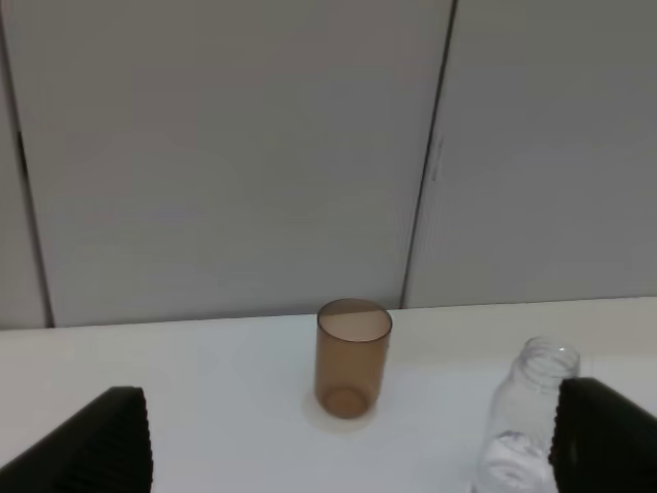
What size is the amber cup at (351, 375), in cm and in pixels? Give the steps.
Real size ≈ 11.0 cm
Edge pixels: (349, 418), (356, 299)
Apparent size = √((356 − 349)² + (418 − 299)²) = 119 px
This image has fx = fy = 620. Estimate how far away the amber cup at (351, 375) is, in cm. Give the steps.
Depth = focal length × real size ÷ apparent size = 620 × 11.0 ÷ 119 = 57.3 cm
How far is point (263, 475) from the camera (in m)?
0.51
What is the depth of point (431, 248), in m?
0.70
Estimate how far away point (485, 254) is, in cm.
71.6
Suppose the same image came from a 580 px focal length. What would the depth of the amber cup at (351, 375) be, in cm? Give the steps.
Depth = focal length × real size ÷ apparent size = 580 × 11.0 ÷ 119 = 53.6 cm
